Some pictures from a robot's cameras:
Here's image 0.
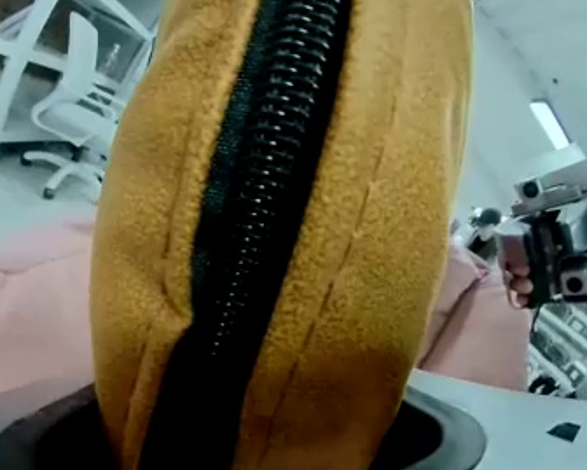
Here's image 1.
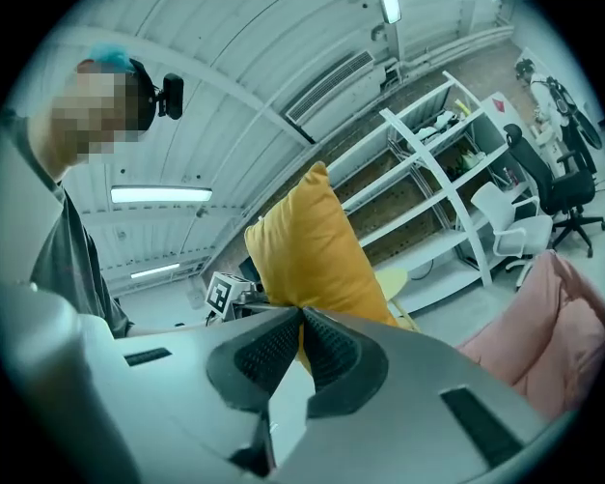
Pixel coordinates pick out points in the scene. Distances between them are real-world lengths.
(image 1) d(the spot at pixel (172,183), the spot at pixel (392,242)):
3.040 m.
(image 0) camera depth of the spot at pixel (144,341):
0.063 m.
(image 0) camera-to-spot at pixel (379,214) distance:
0.076 m.
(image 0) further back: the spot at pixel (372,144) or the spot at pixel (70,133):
The spot at pixel (70,133).
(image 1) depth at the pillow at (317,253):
0.162 m.
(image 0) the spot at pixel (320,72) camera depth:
0.074 m.
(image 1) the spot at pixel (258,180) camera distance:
2.546 m.
